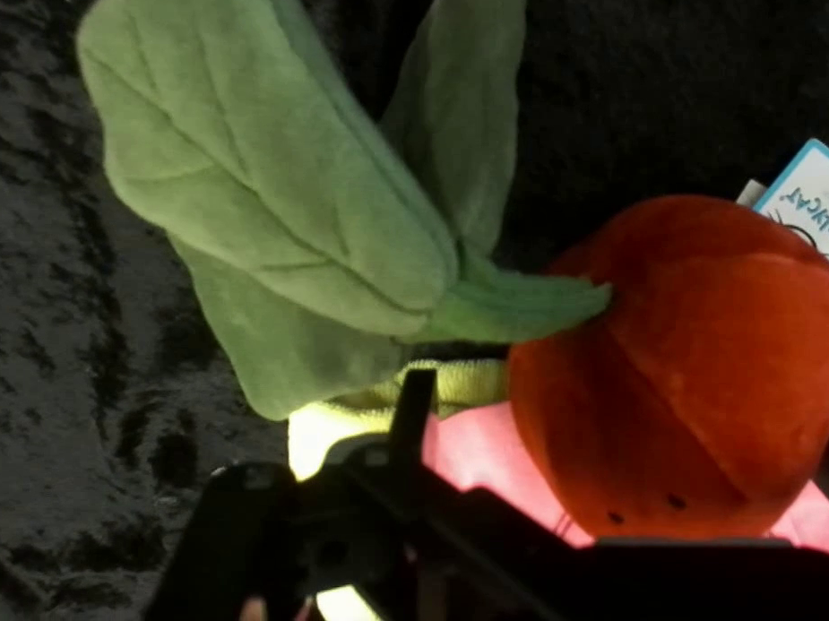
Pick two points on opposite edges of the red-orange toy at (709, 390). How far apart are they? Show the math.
Real size: about 4.9 cm
Edges: (577, 327), (825, 446)
Size in the image = sqrt((825 - 577)^2 + (446 - 327)^2) = 275 px
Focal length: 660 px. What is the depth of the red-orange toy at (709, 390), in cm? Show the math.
Distance = focal length * real size / size in the image = 660 * 4.9 / 275 = 11.8 cm
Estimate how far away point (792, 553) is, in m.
0.094
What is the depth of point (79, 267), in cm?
22.0
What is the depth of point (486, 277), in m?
0.110
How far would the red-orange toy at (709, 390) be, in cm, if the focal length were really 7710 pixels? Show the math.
Distance = focal length * real size / size in the image = 7710 * 4.9 / 275 = 137.4 cm
